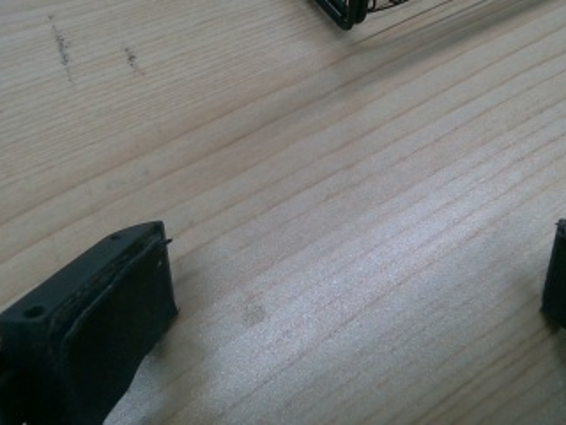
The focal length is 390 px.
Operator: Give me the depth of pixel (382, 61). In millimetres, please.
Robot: roughly 133 mm
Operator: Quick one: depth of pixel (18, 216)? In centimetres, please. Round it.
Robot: roughly 11 cm
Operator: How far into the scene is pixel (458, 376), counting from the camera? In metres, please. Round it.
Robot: roughly 0.09 m
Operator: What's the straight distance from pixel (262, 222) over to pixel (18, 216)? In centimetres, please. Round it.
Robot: roughly 7 cm
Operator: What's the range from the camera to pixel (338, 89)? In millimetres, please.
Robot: roughly 128 mm
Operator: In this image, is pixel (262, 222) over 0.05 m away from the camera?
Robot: yep
